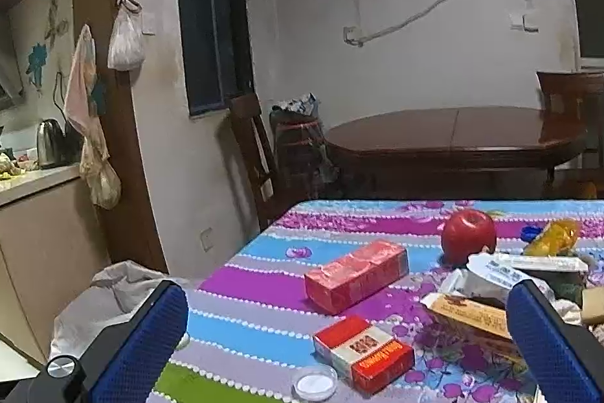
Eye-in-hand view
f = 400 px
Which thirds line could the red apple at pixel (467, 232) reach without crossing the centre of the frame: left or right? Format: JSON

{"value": "right"}

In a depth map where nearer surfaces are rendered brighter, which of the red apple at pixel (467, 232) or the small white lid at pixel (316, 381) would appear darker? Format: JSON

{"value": "the red apple"}

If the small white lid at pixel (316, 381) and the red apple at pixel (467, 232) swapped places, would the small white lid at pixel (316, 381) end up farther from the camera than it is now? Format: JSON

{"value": "yes"}

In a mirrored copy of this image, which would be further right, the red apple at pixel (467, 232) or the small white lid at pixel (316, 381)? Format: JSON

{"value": "the small white lid"}

